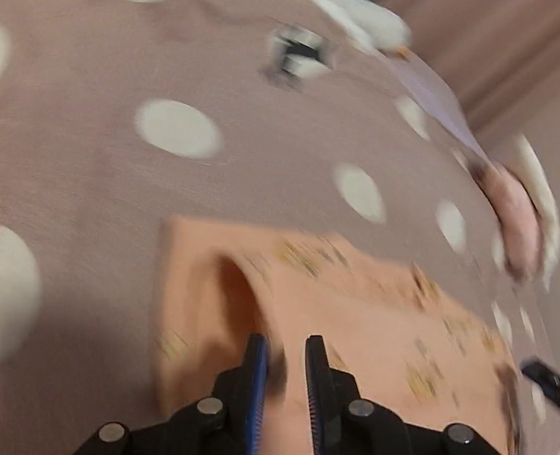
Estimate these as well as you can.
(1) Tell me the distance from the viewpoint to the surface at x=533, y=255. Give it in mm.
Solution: Approximately 490 mm.
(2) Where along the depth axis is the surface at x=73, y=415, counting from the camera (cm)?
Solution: Around 10.2 cm.
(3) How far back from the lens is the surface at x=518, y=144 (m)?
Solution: It's 0.485 m away.
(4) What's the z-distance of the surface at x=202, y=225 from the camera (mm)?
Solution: Estimated at 197 mm.
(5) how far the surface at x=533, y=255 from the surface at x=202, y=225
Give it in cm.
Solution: I'd say 61.9 cm.
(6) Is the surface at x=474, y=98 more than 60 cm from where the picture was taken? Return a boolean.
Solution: true
